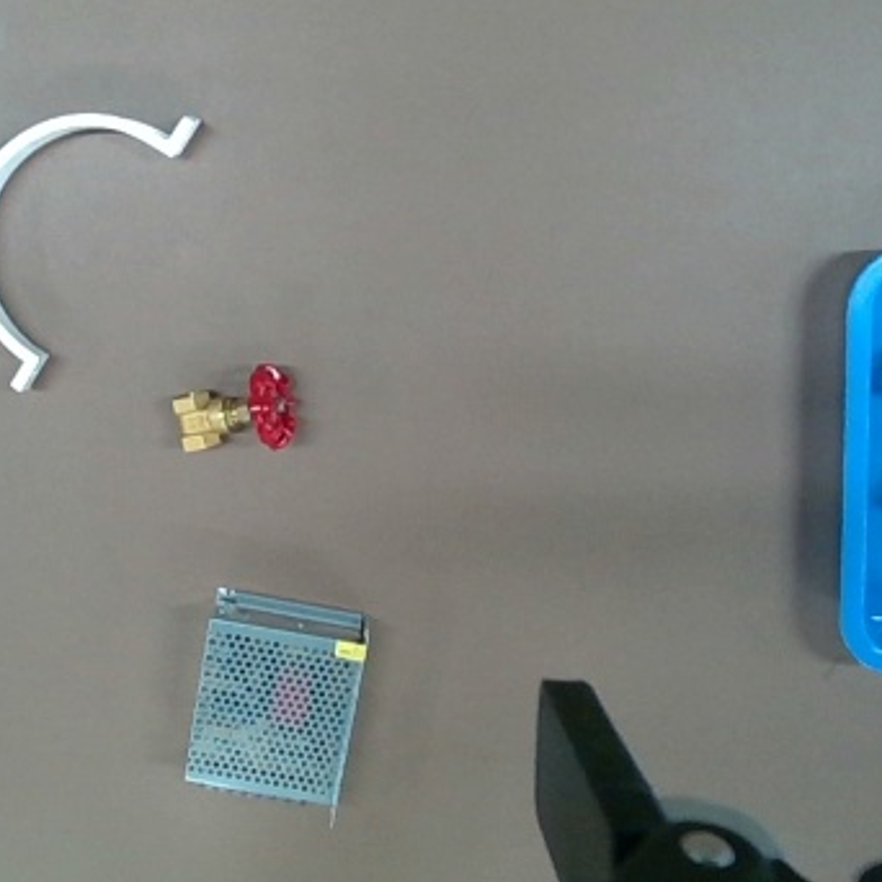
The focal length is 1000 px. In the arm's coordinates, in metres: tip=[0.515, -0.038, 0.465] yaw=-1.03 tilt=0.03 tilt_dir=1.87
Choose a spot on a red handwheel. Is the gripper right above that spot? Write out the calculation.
Red handwheel: at (272, 398)
Going straight down, the gripper lands at: (310, 394)
Offset right in the image ≈ -0.022 m
Offset up in the image ≈ 0.004 m
Image right, in the arm's axes = (cos(yaw), sin(yaw)) = (cos(-1.03), sin(-1.03)) = (0.515, -0.857)
Image up, in the arm's axes = (-sin(yaw), cos(yaw)) = (0.857, 0.515)
Move = offset right * image right + offset up * image up = -0.022 * (0.515, -0.857) + 0.004 * (0.857, 0.515) = (-0.008, 0.021) m
Goal = tip + move = (0.515, -0.038) + (-0.008, 0.021) = (0.507, -0.017) m
Length of the move = sqrt((-0.008)^2 + 0.021^2) = 0.022 m
Lined up (within 0.02 m)? 0.022 >= 0.02, so no
